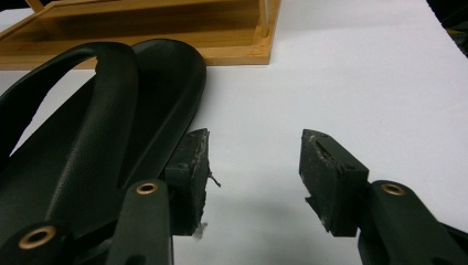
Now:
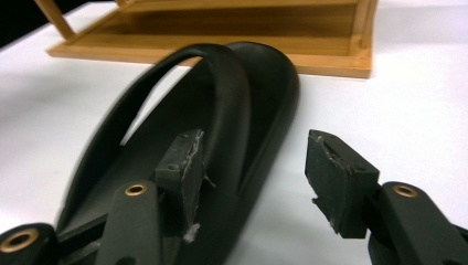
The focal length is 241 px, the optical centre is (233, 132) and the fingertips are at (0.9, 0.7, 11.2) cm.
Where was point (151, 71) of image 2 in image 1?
[33, 72]
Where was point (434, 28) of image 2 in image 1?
[327, 15]
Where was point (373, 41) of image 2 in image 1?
[275, 30]
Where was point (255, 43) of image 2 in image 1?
[168, 40]
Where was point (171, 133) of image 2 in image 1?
[71, 136]
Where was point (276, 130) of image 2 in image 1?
[172, 121]
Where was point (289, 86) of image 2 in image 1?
[193, 78]
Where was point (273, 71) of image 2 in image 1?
[181, 65]
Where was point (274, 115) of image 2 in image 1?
[172, 107]
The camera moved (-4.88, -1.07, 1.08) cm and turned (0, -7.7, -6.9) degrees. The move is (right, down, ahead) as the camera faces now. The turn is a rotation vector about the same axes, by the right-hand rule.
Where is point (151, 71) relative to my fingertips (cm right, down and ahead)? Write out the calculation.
Same point in image 1: (33, 72)
Lens distortion: small
Corrected for the turn = (33, 72) rotated by (0, 7.7, 6.9) degrees = (90, 58)
Disparity in x = 90 - 151 = -61 px
Pixels from centre = 90 - 233 = -143 px
Depth = (focal length × move right - pixels from centre × move ahead) / disparity = (241 × (-4.88) - (-143) × 1.08) / (-61) = (-1176.08 - (-154.44)) / (-61) = -1021.64 / (-61) = 16.7 cm
Right of the camera = (x - centre x) × depth / focal length = (151 - 233) × 16.7 / 241 = -5.7 cm
Down from the camera = (y - centre y) × depth / focal length = (71 - 132) × 16.7 / 241 = -4.2 cm
From the fingertips = (right, down, depth) - fingertips = (-5.7, -4.2, 16.7) - (0.9, 0.7, 11.2) = (-6.6, -4.9, 5.5) cm
Between the fingers? no
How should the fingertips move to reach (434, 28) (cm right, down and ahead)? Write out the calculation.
Same point in image 1: (327, 15)
Lens distortion: small
Corrected for the turn = (327, 15) rotated by (0, 7.7, 6.9) degrees = (381, 22)
Disparity in x = 381 - 434 = -53 px
Pixels from centre = 381 - 233 = 148 px
Depth = (focal length × move right - pixels from centre × move ahead) / disparity = (241 × (-4.88) - 148 × 1.08) / (-53) = (-1176.08 - 159.84) / (-53) = -1335.92 / (-53) = 25.2 cm
Right of the camera ≈ 21.2 cm
Down from the camera ≈ -11.1 cm
From the fingertips = (right, down, depth) - fingertips = (21.2, -11.1, 25.2) - (0.9, 0.7, 11.2) = (20.3, -11.8, 14.0) cm
Between the fingers? no
